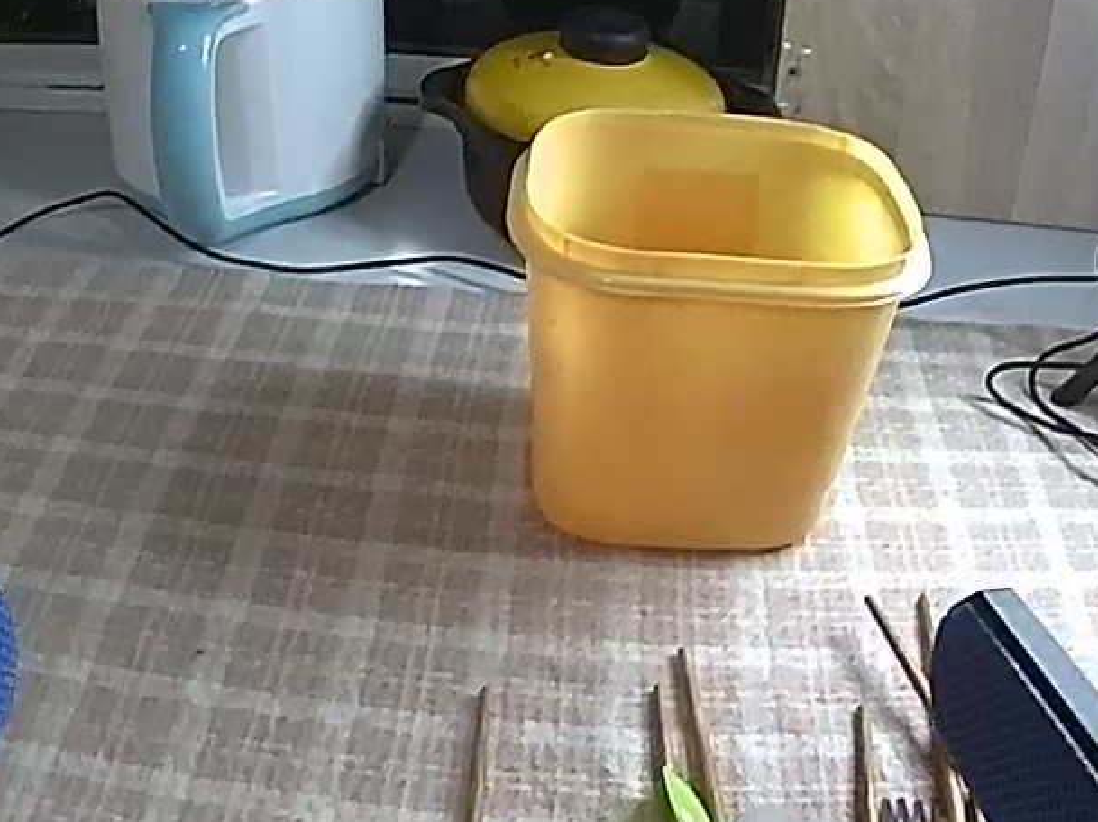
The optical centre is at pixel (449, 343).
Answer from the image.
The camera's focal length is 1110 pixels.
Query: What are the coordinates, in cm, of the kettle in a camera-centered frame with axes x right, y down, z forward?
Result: (-10.9, -10.5, 56.7)
